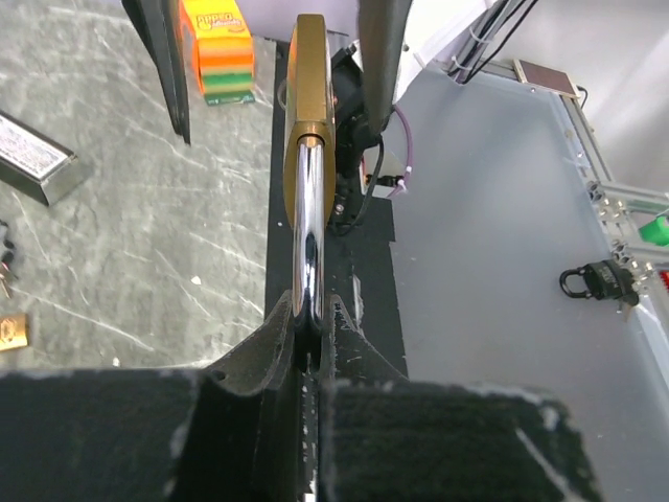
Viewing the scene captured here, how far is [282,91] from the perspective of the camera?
60.3 centimetres

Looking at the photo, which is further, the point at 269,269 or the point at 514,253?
the point at 514,253

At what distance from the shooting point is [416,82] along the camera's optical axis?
27.65 inches

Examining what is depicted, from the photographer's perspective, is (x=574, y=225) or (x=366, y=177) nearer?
(x=366, y=177)

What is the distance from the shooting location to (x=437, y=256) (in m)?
0.530

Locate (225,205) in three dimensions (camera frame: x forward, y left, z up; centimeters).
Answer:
(48.2, 12.7, 5.7)

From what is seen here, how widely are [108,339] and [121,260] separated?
0.082m

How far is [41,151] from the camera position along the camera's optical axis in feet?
1.327

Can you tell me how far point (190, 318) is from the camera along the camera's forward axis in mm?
409

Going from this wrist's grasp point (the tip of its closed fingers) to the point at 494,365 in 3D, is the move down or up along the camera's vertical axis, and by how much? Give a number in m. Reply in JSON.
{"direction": "down", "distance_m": 0.114}

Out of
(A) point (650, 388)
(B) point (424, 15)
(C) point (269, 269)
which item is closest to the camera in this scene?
(B) point (424, 15)

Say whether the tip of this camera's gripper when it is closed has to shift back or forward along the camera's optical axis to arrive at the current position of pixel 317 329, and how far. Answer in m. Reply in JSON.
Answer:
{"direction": "back", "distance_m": 0.044}

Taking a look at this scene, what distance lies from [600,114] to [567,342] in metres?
0.758

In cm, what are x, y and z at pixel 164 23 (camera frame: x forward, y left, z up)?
(13.6, 5.7, 7.7)

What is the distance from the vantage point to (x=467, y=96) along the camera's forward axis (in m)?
0.726

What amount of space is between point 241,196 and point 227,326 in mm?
164

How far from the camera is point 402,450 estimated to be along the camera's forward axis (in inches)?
1.20

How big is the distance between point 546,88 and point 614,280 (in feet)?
1.459

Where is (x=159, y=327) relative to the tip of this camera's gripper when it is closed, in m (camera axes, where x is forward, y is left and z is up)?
(0.247, 0.163, -0.055)

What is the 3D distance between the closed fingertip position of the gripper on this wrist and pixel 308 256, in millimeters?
43

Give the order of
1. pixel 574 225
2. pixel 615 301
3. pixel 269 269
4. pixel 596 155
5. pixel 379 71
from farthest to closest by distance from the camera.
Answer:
pixel 596 155
pixel 574 225
pixel 615 301
pixel 269 269
pixel 379 71

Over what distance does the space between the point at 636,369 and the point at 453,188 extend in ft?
1.128

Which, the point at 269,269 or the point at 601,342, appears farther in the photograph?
the point at 601,342

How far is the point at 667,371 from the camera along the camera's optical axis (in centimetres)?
55.5

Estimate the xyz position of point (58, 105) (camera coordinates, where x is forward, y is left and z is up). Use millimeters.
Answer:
(482, 328, 177)

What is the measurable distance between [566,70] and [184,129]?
3.276 feet

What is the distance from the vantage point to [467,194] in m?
0.604
